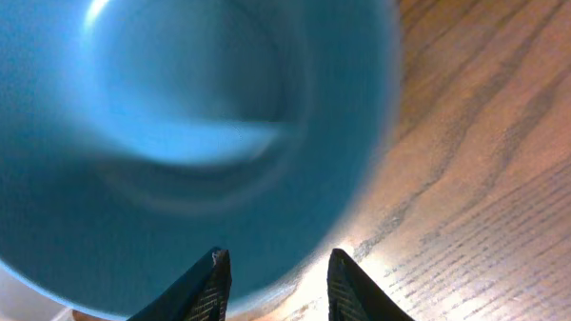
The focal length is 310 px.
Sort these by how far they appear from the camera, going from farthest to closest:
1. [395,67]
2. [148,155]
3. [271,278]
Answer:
[148,155] > [395,67] > [271,278]

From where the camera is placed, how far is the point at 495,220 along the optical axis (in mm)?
142

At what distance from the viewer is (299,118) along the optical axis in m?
0.15

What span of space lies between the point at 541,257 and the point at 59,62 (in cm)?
24.2

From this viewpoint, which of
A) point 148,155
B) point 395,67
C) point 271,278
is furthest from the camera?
point 148,155

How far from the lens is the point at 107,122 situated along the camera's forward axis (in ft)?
0.51

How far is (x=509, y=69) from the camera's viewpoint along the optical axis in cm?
13.2

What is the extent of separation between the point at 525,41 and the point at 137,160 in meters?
0.19

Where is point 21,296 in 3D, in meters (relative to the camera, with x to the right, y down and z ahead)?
(-0.167, 0.086, 0.188)

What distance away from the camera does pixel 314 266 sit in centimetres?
16.1

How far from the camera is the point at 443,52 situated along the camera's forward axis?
0.443 feet

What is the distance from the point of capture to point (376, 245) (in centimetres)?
15.3

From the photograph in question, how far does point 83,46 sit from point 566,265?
24.8 centimetres

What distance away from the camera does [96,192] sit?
0.485 ft

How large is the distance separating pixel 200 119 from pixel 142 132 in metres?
0.03

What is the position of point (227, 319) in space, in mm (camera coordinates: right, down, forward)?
(-33, 91, 175)

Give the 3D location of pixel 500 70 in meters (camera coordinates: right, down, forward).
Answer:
(0.091, -0.038, 0.133)

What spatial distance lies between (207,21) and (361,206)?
0.377 ft

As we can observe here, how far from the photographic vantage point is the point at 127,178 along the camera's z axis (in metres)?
0.16

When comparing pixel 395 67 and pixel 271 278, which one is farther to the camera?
pixel 395 67

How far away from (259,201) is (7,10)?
0.442 ft

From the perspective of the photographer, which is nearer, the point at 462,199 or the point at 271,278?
the point at 271,278
